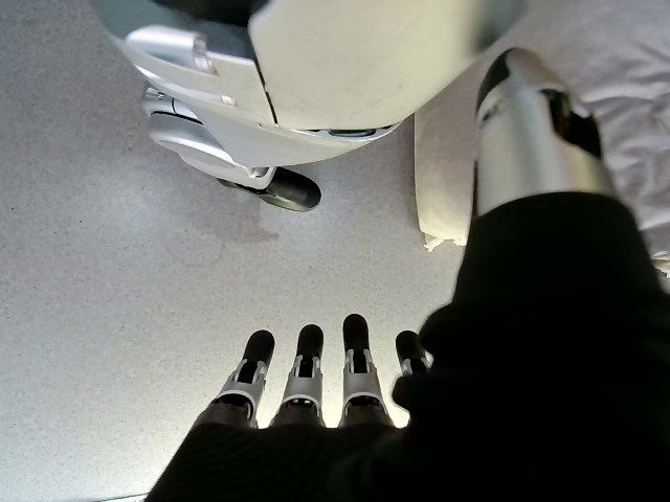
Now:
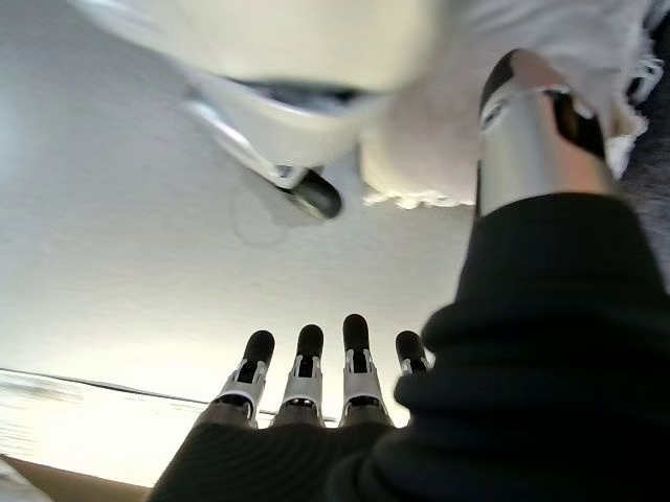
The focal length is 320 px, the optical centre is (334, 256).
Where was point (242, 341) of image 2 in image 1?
hidden
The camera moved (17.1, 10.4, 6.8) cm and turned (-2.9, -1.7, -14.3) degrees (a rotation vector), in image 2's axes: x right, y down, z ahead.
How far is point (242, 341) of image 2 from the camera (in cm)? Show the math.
In image 1: hidden, so can't triangulate
Estimated depth ≈ 59.3 cm
